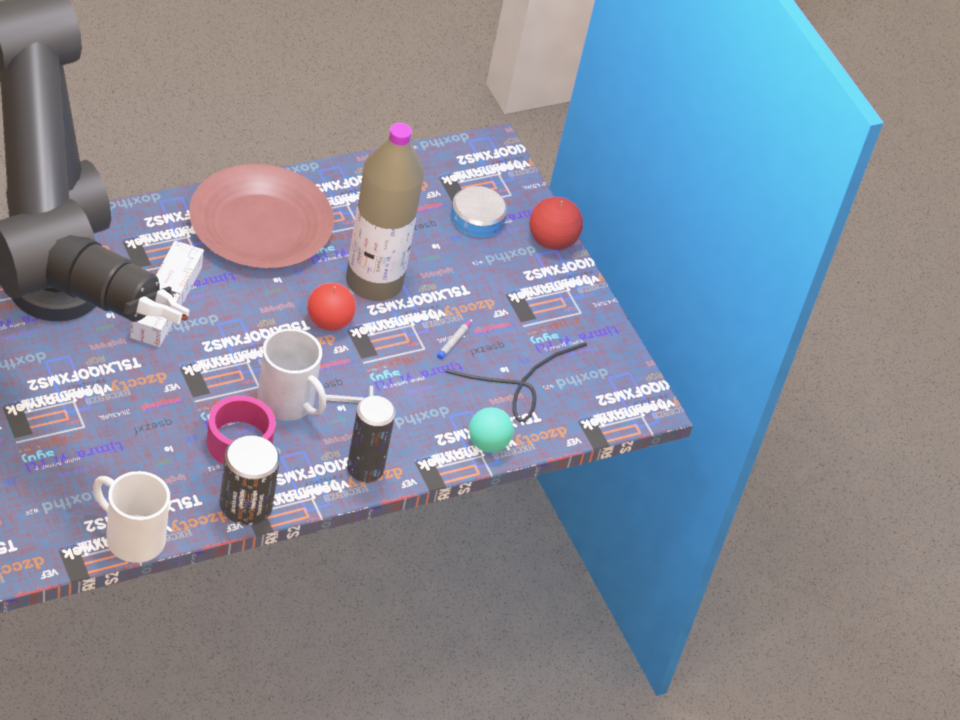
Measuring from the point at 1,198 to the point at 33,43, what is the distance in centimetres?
148.2

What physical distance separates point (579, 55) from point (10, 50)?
1.988 meters

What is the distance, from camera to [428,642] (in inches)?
162.78

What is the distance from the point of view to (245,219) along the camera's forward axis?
3.660m

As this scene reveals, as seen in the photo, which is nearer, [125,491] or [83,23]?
[125,491]

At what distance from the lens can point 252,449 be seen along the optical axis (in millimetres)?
3232

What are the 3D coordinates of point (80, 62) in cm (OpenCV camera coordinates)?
(-82.6, -61.5, 495.7)

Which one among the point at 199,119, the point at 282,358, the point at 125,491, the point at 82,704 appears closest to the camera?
the point at 125,491

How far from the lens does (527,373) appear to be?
3540 mm

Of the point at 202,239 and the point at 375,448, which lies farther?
the point at 202,239

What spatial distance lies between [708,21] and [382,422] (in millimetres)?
763

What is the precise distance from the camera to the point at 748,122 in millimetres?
3422

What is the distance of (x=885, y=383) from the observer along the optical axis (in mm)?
4706

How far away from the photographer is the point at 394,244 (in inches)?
138.13

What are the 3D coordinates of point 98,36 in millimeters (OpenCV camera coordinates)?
(-798, -677, 5017)

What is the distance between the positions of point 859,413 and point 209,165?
1.381 meters

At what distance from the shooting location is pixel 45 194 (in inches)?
123.98

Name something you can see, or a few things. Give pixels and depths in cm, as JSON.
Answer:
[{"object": "mug", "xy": [291, 375], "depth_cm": 334.3}]
